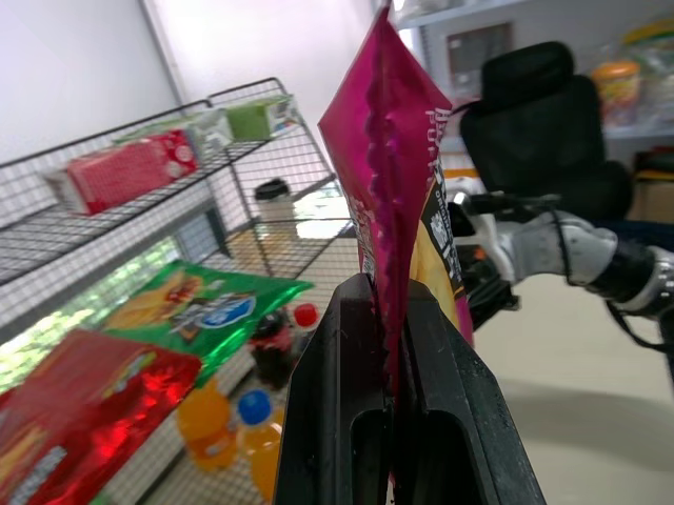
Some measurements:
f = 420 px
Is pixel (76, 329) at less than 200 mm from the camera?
Nope.

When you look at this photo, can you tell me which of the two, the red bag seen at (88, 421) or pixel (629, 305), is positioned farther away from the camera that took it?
Pixel (629, 305).

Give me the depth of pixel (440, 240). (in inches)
5 in.

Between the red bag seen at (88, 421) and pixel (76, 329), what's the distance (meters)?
0.15 m.

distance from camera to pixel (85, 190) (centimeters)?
33 cm.

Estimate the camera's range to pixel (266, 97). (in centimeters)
46 cm.

